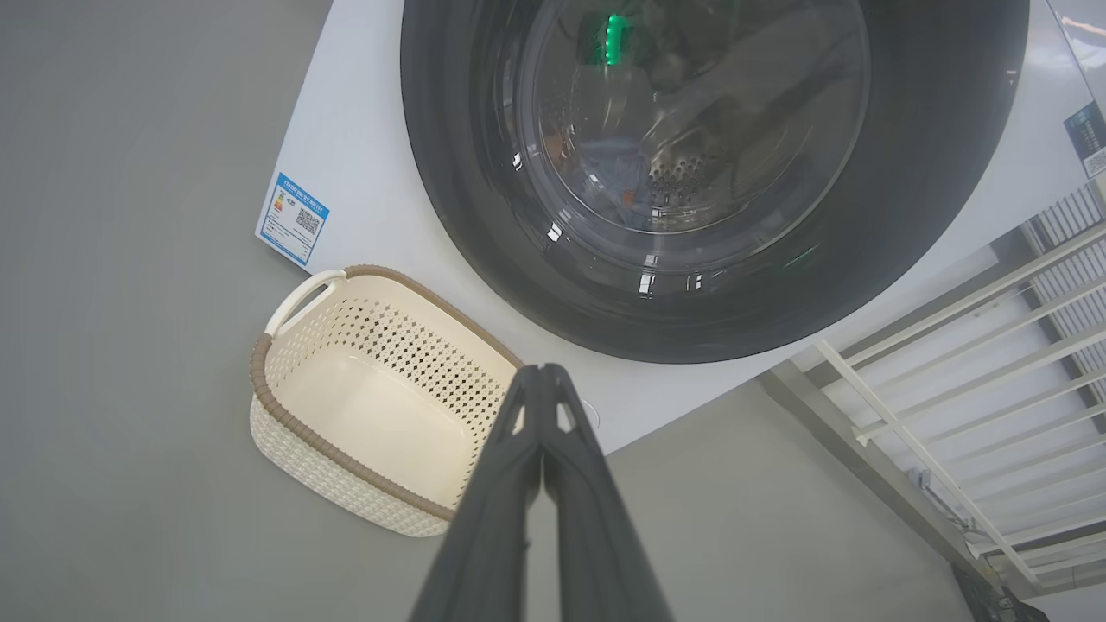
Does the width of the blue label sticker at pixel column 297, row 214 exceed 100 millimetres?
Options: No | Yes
No
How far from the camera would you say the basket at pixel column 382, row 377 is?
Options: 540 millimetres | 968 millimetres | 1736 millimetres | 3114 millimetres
540 millimetres
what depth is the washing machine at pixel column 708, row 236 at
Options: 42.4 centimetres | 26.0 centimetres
42.4 centimetres
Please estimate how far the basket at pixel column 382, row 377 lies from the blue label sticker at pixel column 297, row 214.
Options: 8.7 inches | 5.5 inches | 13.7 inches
8.7 inches
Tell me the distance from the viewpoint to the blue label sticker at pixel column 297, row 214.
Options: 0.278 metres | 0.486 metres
0.486 metres
